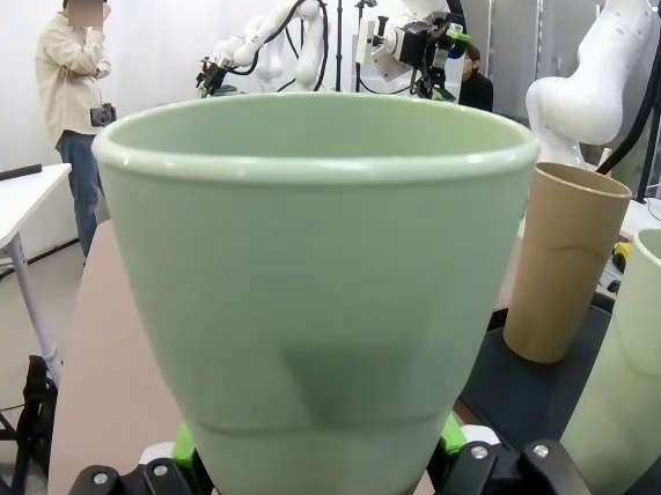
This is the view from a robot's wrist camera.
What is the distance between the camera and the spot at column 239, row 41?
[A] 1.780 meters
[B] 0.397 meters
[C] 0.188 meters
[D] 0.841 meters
A

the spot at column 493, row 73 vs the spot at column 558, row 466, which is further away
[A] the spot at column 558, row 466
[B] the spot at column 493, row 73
B

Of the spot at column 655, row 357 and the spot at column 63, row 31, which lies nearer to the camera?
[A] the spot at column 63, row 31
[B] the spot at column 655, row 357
B

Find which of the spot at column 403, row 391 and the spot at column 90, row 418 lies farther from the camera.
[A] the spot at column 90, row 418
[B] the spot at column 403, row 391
A

